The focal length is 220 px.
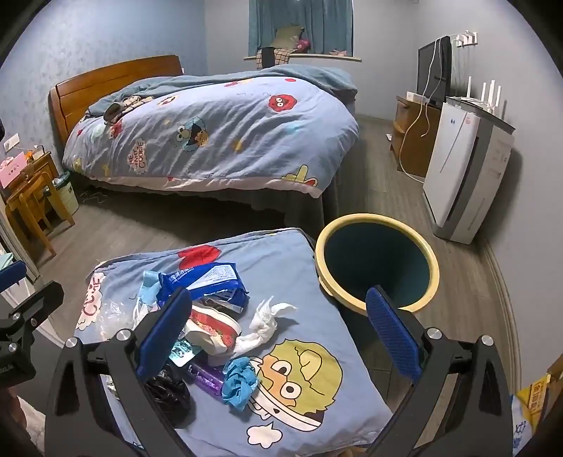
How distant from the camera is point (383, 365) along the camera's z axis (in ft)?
1.426

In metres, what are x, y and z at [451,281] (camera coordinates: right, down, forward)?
(0.649, 0.191, 0.606)

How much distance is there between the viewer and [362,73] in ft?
6.883

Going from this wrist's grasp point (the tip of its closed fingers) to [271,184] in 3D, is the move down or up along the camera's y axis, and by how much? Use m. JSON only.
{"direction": "up", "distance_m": 0.143}

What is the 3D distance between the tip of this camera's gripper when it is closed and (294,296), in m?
0.239

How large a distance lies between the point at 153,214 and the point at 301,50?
3.116 meters

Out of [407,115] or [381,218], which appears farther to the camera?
[407,115]

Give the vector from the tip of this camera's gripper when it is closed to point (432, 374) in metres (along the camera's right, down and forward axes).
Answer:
(0.047, 0.009, -0.086)

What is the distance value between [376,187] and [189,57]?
3077mm

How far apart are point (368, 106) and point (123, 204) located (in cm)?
291.7

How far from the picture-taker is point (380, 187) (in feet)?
3.587

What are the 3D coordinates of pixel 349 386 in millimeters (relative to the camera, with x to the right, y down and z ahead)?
(98, 217, 232)

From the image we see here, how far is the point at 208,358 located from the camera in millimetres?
254

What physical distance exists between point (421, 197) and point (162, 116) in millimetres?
1336

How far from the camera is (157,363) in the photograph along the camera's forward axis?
66 millimetres

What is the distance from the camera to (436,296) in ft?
1.869

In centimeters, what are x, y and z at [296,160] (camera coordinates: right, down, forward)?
(3.9, -15.0, 44.6)

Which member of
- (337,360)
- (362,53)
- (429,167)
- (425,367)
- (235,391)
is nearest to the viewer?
(425,367)

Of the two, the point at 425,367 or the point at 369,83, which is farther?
the point at 369,83

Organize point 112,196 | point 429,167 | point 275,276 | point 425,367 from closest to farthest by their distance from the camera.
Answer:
point 425,367 < point 275,276 < point 429,167 < point 112,196

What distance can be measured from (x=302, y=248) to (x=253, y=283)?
0.406 feet

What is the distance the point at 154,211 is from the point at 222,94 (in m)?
0.671

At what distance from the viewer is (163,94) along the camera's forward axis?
2.861 ft

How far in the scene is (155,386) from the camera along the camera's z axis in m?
0.180

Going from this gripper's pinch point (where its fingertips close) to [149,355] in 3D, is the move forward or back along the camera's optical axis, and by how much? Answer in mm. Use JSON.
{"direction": "back", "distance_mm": 68}

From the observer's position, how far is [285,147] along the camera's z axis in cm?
46.3

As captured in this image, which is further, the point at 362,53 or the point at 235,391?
the point at 362,53
